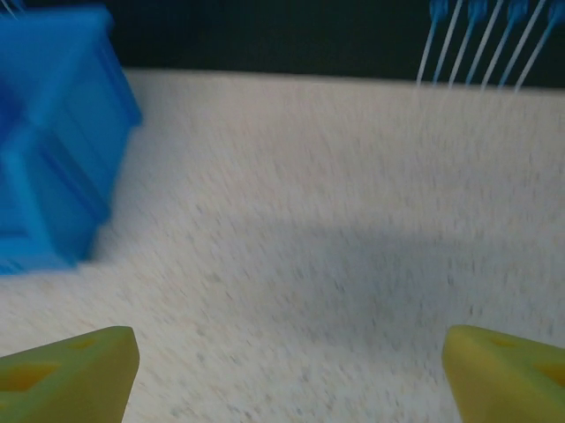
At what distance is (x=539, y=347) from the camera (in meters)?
0.074

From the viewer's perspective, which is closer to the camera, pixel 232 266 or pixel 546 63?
pixel 232 266

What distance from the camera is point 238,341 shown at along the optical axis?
0.249 m

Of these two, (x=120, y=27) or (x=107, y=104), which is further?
(x=120, y=27)

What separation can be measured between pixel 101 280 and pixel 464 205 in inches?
12.62

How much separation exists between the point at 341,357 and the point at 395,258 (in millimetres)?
91

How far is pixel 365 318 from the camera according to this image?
254 mm

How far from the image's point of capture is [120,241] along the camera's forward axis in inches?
12.03

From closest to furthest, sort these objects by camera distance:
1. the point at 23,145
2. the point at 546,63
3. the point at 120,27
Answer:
the point at 23,145 → the point at 546,63 → the point at 120,27

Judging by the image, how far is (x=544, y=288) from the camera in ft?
0.850

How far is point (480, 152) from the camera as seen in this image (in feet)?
1.129

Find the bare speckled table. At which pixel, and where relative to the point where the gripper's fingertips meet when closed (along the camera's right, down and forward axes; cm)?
(335, 221), offset (4.5, -2.9, 21.2)

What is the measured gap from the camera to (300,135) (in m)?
0.373

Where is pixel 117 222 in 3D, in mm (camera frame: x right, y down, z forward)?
(-154, 7, 318)

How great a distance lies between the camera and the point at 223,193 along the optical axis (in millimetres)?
332

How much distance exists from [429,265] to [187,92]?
0.342 meters

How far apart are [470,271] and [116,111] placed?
363mm

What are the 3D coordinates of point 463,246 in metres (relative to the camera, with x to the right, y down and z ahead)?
(0.149, 0.026, 0.284)
